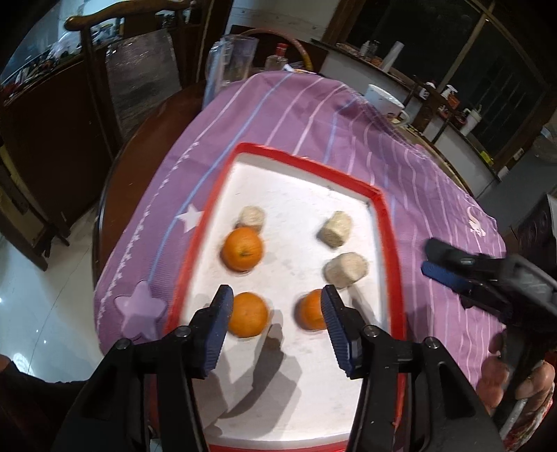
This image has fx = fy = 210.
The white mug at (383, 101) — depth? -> The depth is 37.3 cm.
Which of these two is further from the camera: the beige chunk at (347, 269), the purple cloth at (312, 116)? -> The purple cloth is the farther one.
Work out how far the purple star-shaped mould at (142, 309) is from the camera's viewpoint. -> It's roughly 15.6 cm from the lens.
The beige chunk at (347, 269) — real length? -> Probably 4.2 cm.
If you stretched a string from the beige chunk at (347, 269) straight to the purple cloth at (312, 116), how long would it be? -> Best guess: 27.7 cm.
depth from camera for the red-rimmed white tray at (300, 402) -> The camera is 13.8 cm from the red-rimmed white tray at (300, 402).
